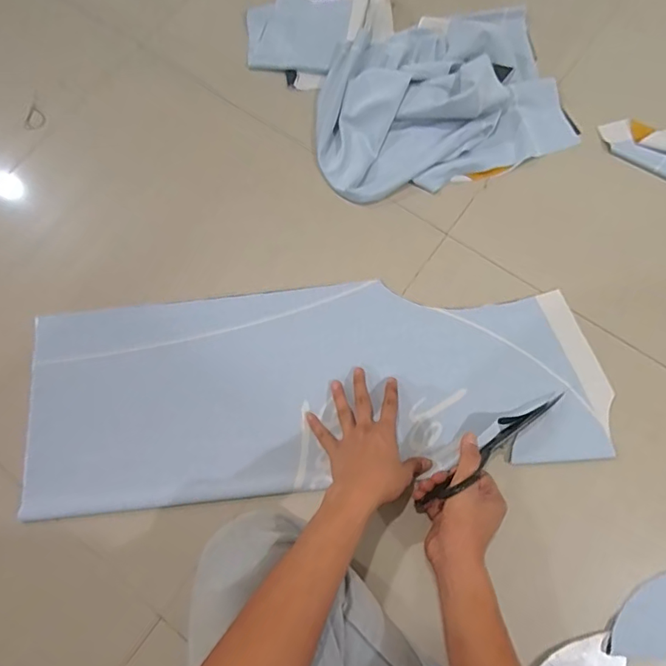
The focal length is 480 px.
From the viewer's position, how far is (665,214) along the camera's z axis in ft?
2.196

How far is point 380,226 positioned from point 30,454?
1.819ft

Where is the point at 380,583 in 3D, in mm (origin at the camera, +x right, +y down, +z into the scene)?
(55, 288, 551)

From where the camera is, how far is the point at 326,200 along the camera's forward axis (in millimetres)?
688

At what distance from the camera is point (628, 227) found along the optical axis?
0.665 m

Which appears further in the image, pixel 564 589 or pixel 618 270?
pixel 618 270

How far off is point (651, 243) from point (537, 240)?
0.155 metres

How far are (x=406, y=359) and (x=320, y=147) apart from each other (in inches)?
13.80

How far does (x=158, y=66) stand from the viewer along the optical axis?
2.767 ft

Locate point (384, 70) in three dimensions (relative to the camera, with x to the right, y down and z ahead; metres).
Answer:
(0.079, -0.405, 0.739)

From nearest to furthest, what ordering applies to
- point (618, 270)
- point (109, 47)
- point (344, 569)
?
point (344, 569) → point (618, 270) → point (109, 47)

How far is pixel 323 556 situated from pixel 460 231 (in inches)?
18.33

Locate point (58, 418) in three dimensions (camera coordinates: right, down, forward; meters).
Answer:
(-0.357, 0.112, 0.625)

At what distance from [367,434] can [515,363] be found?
8.71 inches

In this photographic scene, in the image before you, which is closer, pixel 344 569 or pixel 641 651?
pixel 344 569

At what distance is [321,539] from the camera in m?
0.437

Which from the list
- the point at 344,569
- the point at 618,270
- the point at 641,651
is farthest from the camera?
the point at 618,270

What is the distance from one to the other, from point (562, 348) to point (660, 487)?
188 millimetres

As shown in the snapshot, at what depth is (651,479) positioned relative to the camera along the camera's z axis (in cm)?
55.3

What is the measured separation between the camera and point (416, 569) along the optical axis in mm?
553

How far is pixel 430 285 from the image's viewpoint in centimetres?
65.6

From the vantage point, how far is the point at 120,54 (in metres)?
0.784

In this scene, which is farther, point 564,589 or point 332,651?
point 564,589
